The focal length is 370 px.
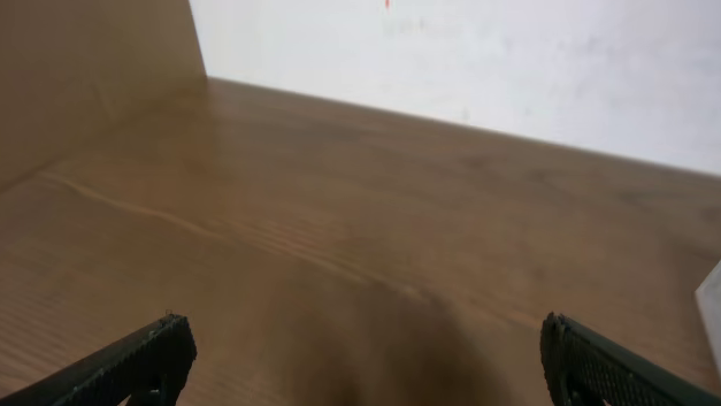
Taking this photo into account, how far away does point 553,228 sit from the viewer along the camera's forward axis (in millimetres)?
424

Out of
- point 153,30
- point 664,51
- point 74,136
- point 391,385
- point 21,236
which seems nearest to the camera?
point 391,385

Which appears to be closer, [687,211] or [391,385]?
[391,385]

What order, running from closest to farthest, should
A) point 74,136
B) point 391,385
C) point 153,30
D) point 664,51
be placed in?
point 391,385
point 664,51
point 74,136
point 153,30

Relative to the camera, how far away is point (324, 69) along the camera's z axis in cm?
62.9

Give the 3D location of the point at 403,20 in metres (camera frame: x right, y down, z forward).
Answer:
(0.061, -0.264, 0.537)

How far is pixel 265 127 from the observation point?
582 mm

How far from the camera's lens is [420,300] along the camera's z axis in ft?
1.13

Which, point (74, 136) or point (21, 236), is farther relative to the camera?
point (74, 136)

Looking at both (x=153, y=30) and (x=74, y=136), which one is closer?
(x=74, y=136)

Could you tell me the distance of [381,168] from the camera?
505 mm

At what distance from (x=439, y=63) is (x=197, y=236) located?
0.41m

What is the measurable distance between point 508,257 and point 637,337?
12.6 cm

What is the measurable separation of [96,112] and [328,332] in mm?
480

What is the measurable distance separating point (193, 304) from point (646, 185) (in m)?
0.57

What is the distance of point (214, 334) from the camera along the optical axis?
1.031ft

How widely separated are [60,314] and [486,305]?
380mm

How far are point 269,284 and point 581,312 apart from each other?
29.1 centimetres

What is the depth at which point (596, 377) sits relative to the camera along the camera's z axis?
0.239 feet

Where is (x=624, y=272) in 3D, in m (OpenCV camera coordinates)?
(0.272, 0.071, 0.378)

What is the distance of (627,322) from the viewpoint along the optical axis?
1.090 ft

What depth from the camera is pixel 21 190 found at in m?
0.45

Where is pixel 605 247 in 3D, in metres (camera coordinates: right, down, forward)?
(0.267, 0.049, 0.403)
